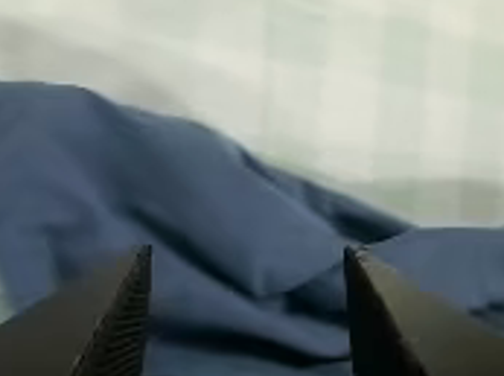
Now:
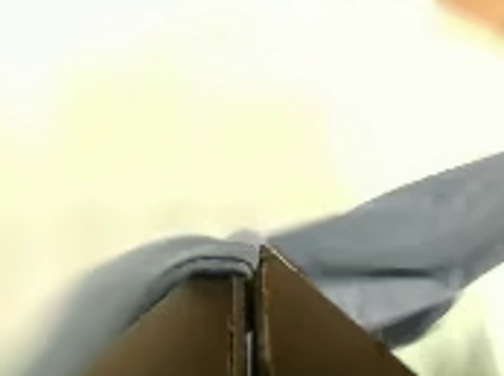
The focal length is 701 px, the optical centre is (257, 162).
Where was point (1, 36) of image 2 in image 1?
out of view
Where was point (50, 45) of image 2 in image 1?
out of view
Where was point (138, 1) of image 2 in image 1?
out of view
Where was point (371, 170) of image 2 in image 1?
out of view
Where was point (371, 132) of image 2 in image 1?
out of view
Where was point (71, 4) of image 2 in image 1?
out of view
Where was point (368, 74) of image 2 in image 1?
out of view
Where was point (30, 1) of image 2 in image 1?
out of view
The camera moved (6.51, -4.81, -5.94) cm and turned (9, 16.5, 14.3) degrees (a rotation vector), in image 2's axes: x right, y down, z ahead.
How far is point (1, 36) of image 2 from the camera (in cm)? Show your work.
Same point in image 1: out of view, so can't triangulate
Depth ≈ 43.0 cm
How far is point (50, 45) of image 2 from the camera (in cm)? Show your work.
Same point in image 1: out of view, so can't triangulate
Depth ≈ 45.9 cm
